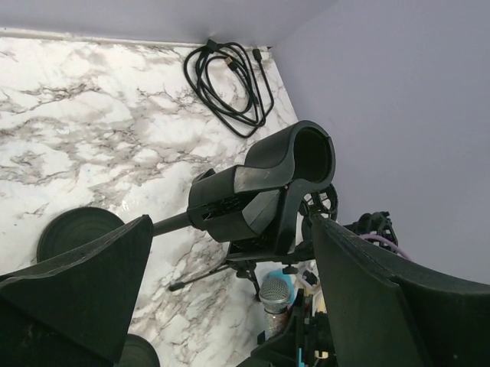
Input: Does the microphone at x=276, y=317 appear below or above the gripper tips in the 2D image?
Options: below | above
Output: below
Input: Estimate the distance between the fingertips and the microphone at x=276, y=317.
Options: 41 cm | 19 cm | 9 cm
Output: 41 cm
